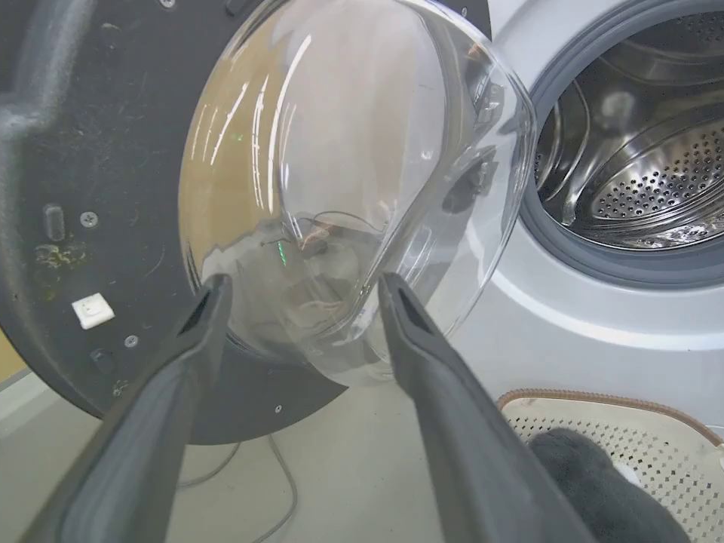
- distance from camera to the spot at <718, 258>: 47.0 centimetres
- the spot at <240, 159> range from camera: 19.7 centimetres
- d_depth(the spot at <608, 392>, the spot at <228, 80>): 39.0 centimetres
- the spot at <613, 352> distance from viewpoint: 54.4 centimetres
